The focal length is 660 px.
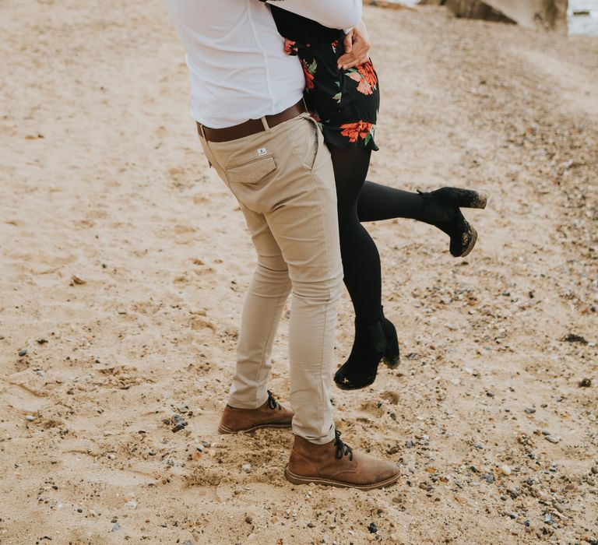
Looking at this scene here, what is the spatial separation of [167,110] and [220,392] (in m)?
3.73

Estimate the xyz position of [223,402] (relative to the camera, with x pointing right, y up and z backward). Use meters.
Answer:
(-0.31, -0.54, -2.76)

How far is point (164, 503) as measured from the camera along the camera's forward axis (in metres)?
2.15

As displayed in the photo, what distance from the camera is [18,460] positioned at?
7.32ft

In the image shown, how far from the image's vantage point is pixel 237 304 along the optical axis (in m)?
3.54

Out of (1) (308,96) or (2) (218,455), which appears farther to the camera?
(2) (218,455)

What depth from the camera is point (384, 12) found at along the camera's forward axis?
10.5 metres

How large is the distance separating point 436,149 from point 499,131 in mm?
824

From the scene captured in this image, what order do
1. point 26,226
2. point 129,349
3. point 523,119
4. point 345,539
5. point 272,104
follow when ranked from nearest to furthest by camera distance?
point 272,104 < point 345,539 < point 129,349 < point 26,226 < point 523,119

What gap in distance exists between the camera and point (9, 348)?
2.88m

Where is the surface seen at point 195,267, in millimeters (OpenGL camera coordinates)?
(-595, 29, -3830)

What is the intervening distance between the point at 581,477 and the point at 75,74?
568cm

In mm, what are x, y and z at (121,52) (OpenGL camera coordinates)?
(-1892, 2349, -7098)

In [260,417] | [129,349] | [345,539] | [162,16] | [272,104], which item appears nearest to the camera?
[272,104]

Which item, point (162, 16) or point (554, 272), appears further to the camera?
point (162, 16)

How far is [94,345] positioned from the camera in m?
3.02

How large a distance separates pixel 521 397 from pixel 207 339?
1469mm

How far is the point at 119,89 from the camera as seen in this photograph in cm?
617

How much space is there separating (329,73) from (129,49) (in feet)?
19.7

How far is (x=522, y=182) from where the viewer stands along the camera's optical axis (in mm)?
5141

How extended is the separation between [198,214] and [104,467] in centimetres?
241

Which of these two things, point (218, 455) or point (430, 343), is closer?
point (218, 455)

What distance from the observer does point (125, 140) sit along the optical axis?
5.27 meters
